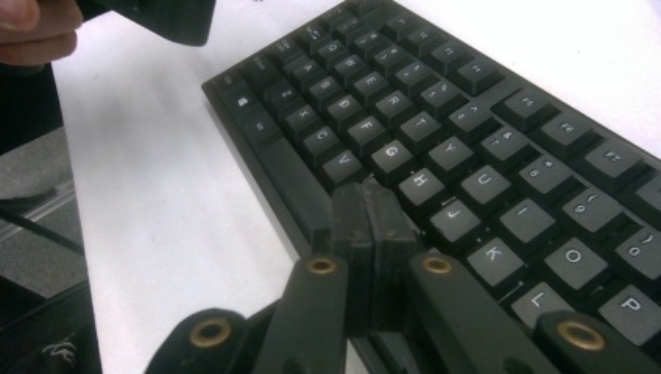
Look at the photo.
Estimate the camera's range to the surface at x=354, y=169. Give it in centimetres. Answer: Estimated at 14.4cm.
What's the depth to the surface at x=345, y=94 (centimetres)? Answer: Close to 17.3cm.
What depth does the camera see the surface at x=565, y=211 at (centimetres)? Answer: Around 11.6cm.
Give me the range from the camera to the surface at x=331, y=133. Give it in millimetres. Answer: Roughly 158mm.
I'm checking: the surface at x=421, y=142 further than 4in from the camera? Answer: Yes
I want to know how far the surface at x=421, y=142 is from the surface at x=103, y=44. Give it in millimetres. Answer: I'd say 287mm.
